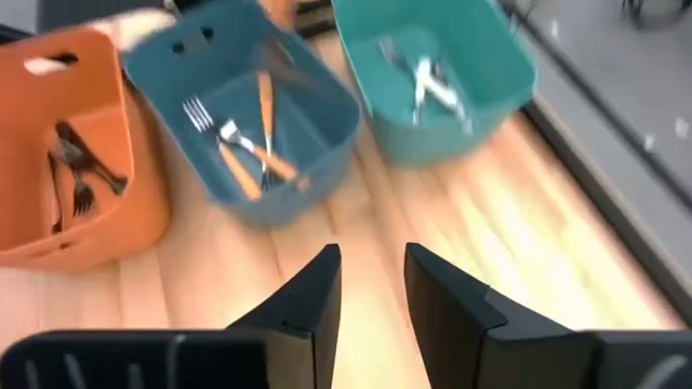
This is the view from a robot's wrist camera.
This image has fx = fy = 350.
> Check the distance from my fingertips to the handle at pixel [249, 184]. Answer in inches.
14.6 in
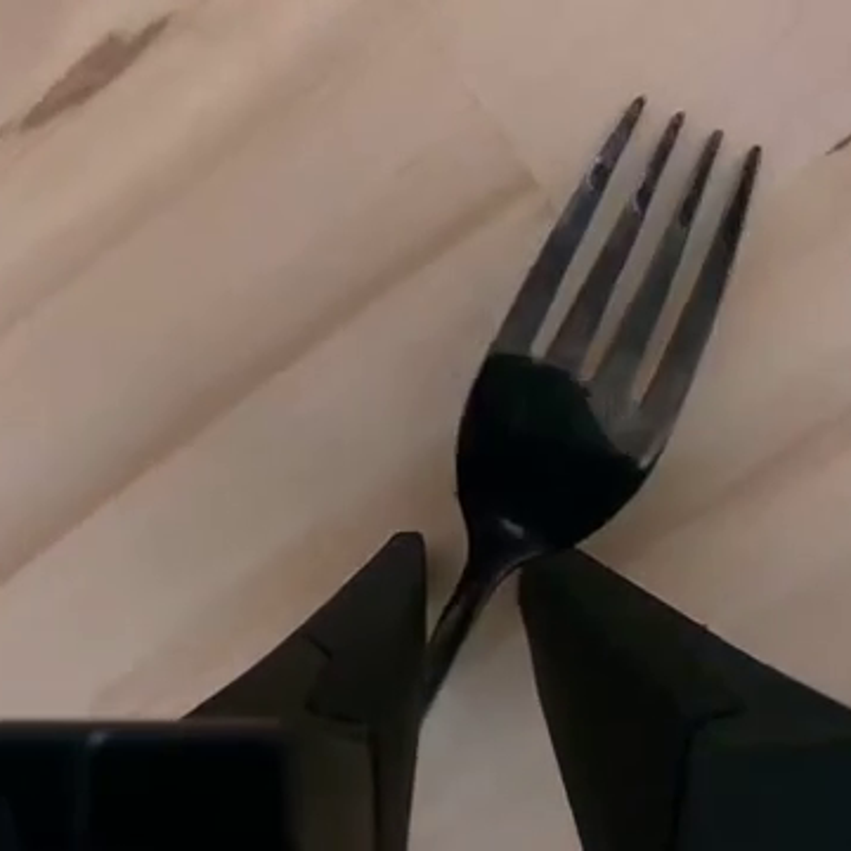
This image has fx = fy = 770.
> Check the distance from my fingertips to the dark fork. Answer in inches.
1.0 in
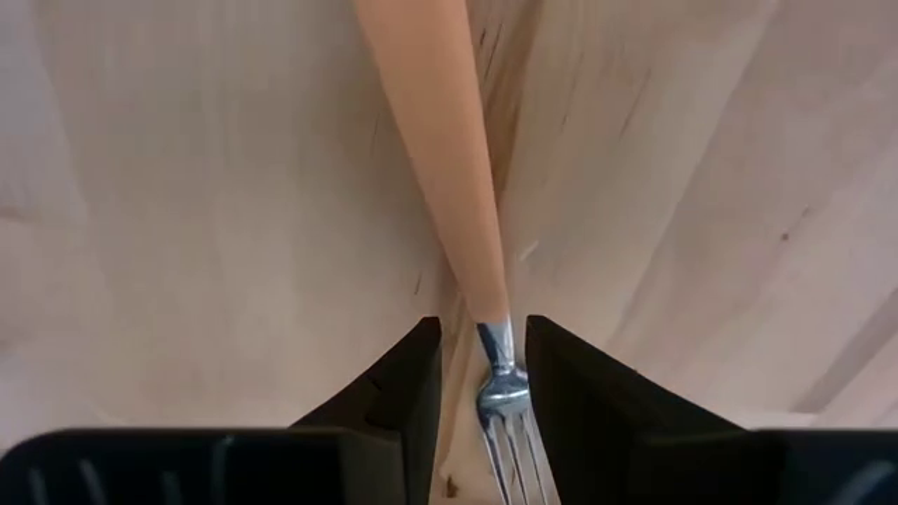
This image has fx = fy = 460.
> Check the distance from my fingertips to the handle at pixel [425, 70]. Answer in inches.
2.4 in
